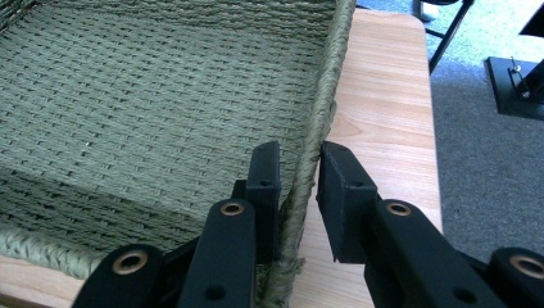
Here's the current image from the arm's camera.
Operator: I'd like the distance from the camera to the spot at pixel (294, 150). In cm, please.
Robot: 22.7 cm
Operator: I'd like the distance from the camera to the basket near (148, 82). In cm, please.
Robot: 27.7 cm
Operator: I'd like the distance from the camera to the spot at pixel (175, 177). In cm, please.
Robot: 22.2 cm
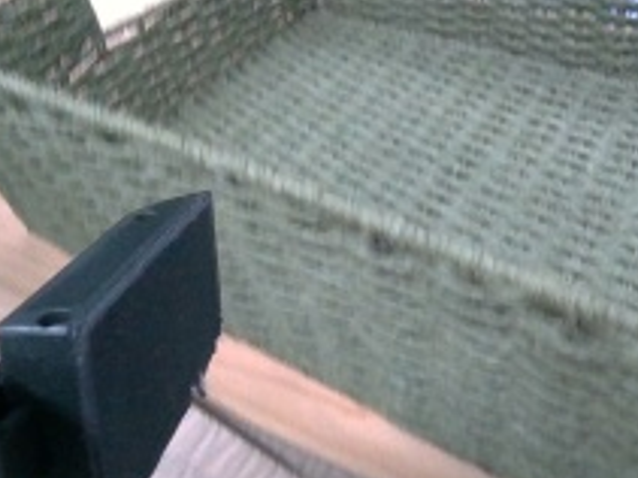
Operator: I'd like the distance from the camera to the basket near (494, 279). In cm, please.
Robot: 15.1 cm
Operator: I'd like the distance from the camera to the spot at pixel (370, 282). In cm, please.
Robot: 19.1 cm
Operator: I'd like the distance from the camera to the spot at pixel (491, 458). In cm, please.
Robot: 22.4 cm
